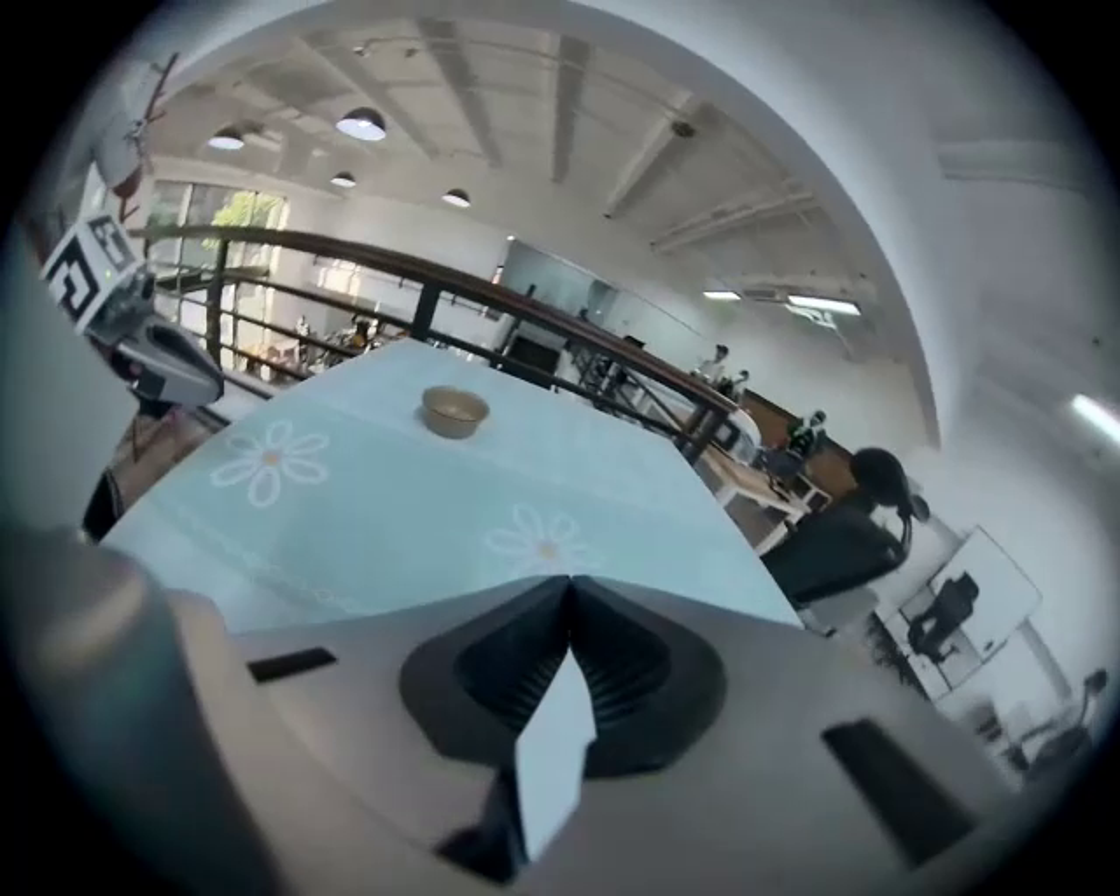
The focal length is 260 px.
<question>The dark railing at (578, 335) or the bowl: which one is farther away from the camera?</question>
<answer>I'd go with the dark railing.</answer>
<question>Is the bowl's width bigger than 190 mm?</question>
<answer>no</answer>
